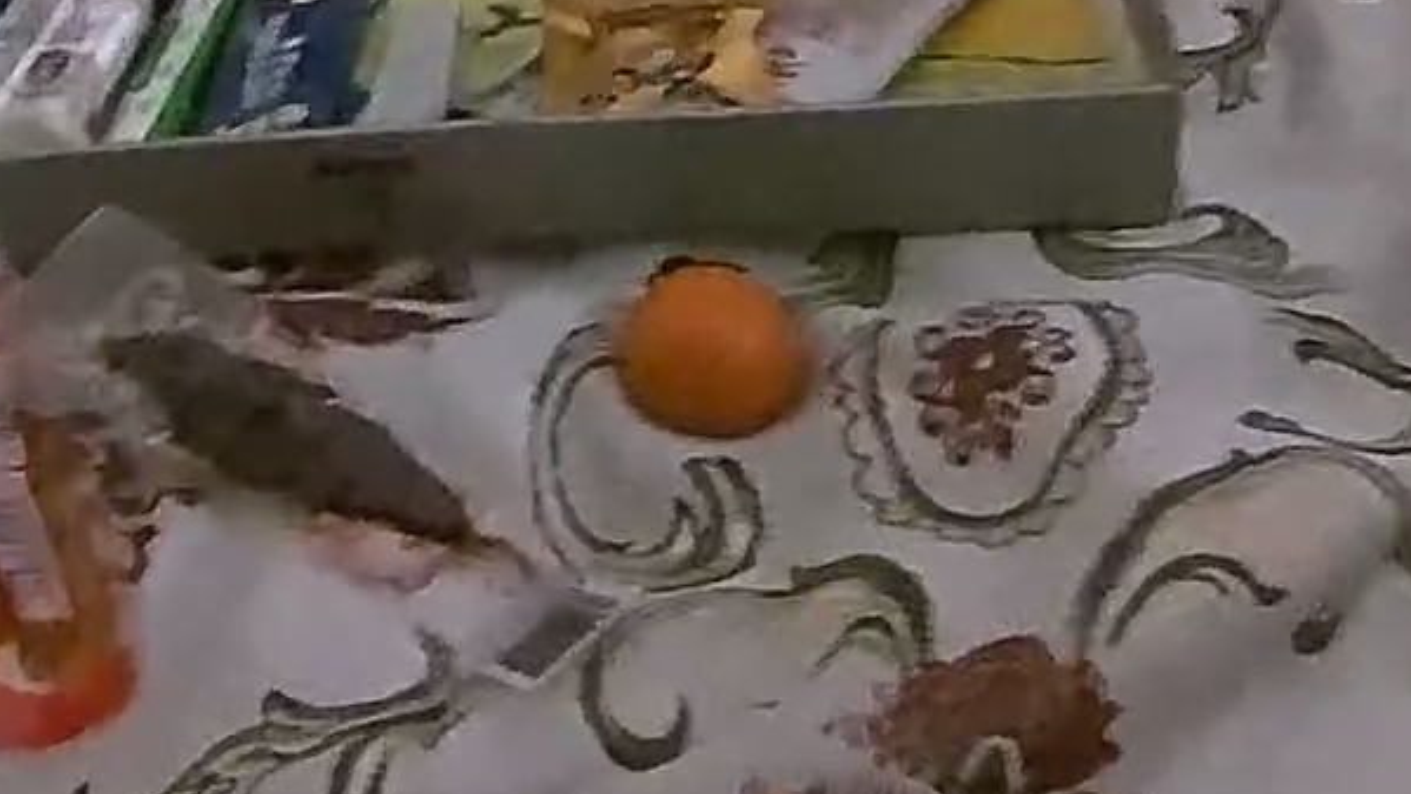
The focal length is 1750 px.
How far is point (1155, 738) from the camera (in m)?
0.258
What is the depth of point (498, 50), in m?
0.470
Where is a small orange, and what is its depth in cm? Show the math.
Pixel: (714, 361)
Edge pixels: (615, 351), (811, 351)
Apparent size = 811 - 615 = 196 px
Real size ~ 3.8 cm
Distance from the camera = focal length * real size / apparent size = 1750 * 3.8 / 196 = 33.9 cm
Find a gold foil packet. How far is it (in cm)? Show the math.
Pixel: (663, 31)
Edge pixels: (542, 34), (762, 34)
Apparent size = 762 - 542 = 220 px
Real size ~ 5.6 cm
Distance from the camera = focal length * real size / apparent size = 1750 * 5.6 / 220 = 44.5 cm
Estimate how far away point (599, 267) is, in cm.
39.9
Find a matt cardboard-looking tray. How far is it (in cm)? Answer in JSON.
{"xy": [1042, 104], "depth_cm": 35.6}
